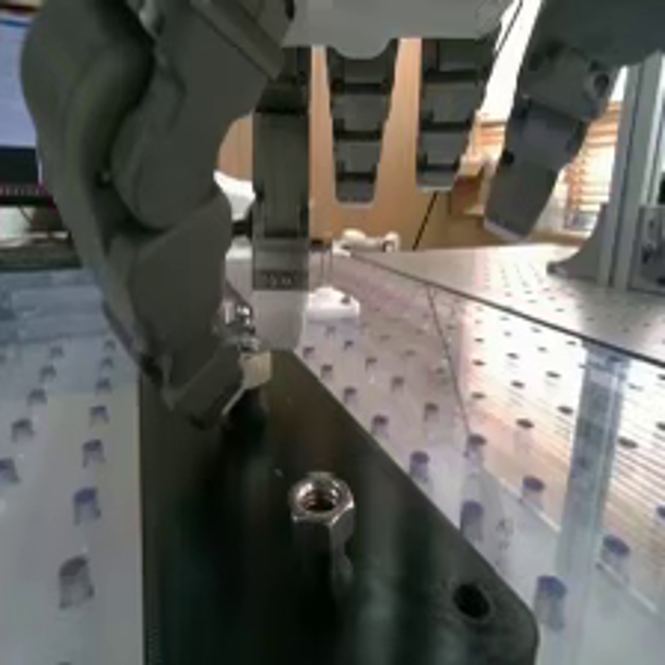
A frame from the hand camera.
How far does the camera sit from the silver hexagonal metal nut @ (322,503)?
around 9 centimetres
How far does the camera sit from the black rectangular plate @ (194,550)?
around 9 centimetres
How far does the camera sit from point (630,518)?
around 11 centimetres
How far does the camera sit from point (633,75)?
around 38 centimetres
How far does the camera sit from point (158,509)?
around 10 centimetres
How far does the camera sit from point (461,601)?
around 8 centimetres
